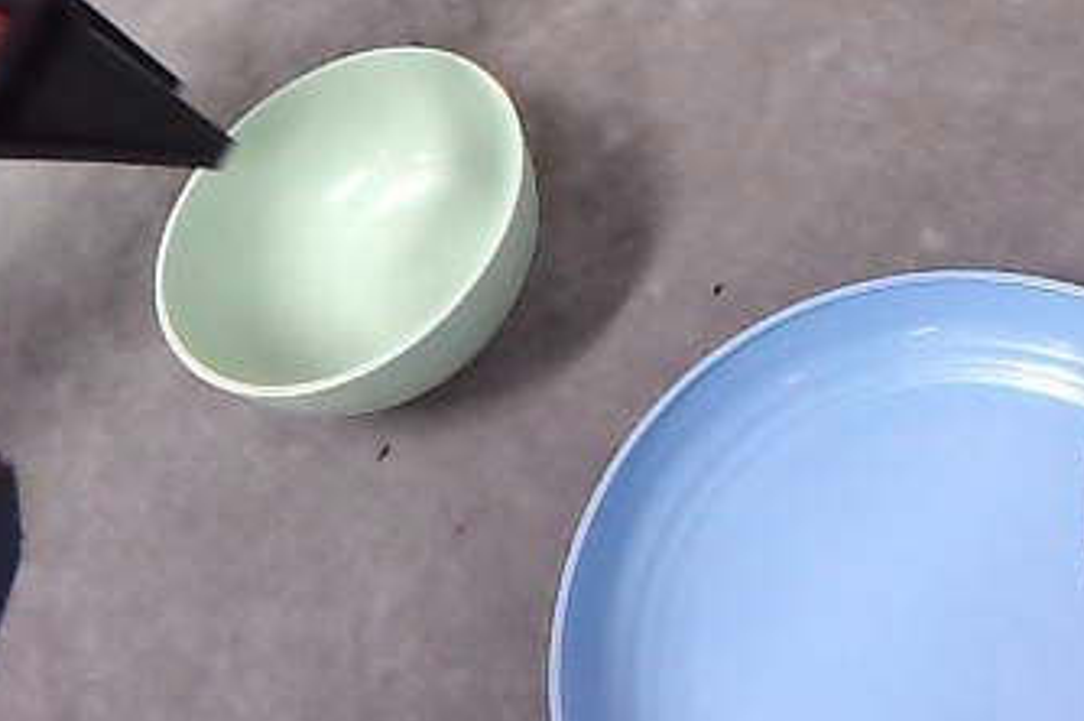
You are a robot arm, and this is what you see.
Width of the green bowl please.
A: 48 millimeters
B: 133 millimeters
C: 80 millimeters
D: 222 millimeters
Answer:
B
